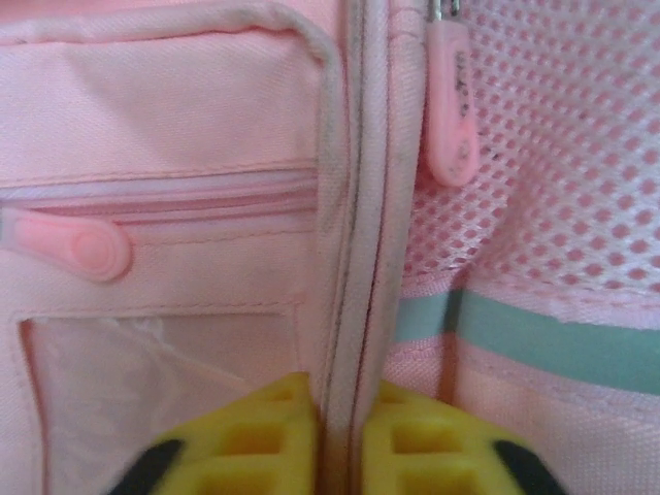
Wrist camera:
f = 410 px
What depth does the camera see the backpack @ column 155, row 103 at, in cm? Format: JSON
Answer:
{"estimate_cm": 11.3}
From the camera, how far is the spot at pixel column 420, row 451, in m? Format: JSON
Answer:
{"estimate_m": 0.072}
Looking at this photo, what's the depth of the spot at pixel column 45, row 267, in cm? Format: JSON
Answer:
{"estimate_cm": 12.3}
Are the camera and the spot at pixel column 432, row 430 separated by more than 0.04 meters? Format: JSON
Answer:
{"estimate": true}
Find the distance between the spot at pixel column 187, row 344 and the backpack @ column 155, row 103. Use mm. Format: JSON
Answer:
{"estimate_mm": 71}
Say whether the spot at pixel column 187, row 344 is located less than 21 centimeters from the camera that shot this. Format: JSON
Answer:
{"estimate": true}
